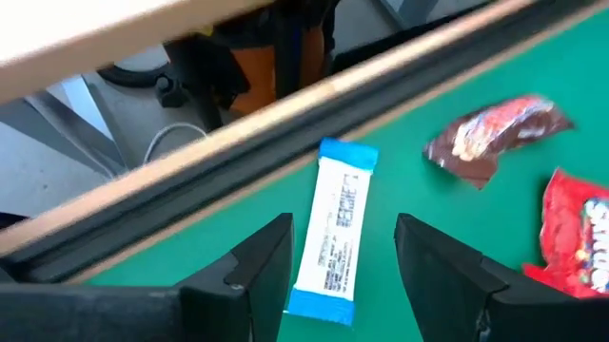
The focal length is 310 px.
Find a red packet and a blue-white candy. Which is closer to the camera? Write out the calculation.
Red packet: at (580, 228), depth: about 18.2 cm
Blue-white candy: at (332, 241), depth: about 16.0 cm
Comparison: 16.0 < 18.2
Answer: blue-white candy
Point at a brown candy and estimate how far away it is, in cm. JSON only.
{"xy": [495, 138], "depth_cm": 16.9}
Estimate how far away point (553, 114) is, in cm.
18.1
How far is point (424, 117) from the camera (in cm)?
19.9
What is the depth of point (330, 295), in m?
0.15
